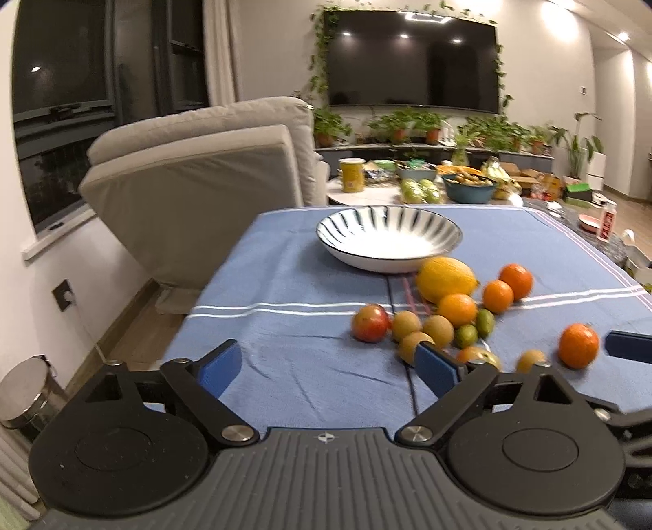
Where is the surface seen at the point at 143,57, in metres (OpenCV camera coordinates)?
(-1.127, -1.337, 1.279)

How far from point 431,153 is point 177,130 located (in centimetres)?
231.5

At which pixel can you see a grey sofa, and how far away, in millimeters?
(195, 175), 590 millimeters

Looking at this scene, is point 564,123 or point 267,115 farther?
point 564,123

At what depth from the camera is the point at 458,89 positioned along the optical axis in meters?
2.216

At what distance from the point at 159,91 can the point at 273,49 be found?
1180 millimetres

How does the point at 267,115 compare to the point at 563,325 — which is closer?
the point at 563,325

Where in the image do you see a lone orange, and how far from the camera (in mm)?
[579, 346], 179 mm

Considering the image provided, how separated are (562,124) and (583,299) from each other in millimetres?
3399

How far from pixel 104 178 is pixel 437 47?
2.763 meters

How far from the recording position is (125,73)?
1133 mm

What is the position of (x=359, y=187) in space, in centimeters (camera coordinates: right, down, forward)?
(12.4, -31.5, 108.9)

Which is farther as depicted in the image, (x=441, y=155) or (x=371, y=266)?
(x=441, y=155)

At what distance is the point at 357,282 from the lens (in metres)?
0.332

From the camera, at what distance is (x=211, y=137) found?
57.3cm

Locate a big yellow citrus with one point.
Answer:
(446, 279)

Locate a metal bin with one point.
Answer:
(28, 391)

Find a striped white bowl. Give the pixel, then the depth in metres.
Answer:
(389, 236), 0.431 metres

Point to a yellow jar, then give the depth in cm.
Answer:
[351,175], 106.2 cm

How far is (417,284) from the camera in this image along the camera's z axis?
0.949 feet

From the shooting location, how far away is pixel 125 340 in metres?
1.084

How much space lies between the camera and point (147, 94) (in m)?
1.412

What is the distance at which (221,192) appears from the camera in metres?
0.635
